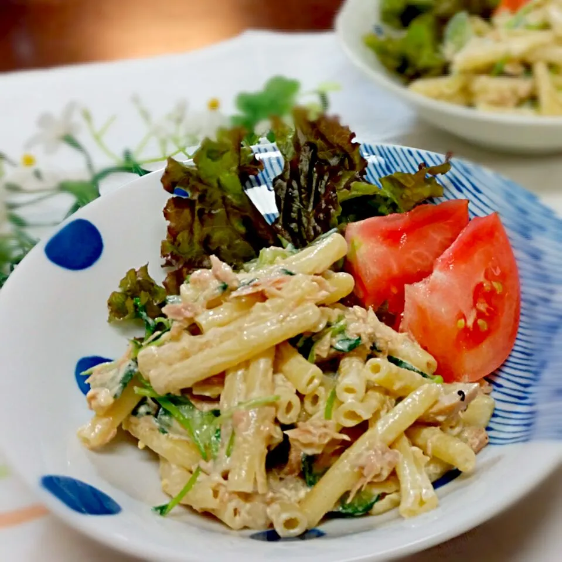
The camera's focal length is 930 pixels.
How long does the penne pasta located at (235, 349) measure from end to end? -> 4.9 centimeters
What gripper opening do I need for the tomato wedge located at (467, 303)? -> 3.4 centimeters
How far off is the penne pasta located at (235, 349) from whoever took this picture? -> 24.9 centimeters
